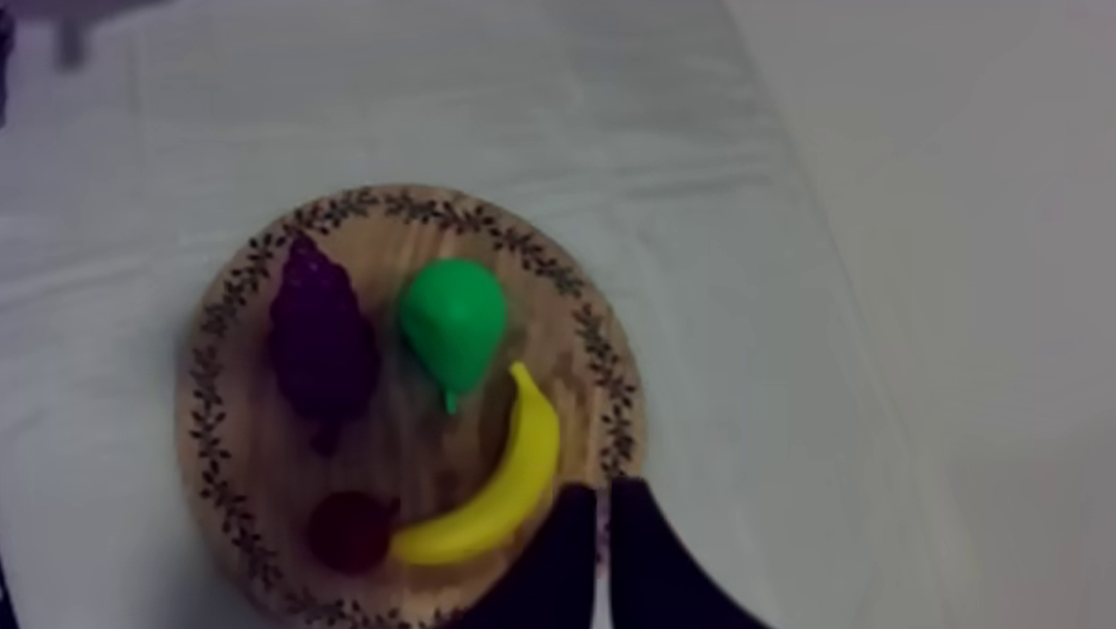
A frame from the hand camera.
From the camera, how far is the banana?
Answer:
15.3 inches.
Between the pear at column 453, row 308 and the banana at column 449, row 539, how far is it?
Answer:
5.2 inches.
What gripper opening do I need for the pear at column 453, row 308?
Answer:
2.4 inches.
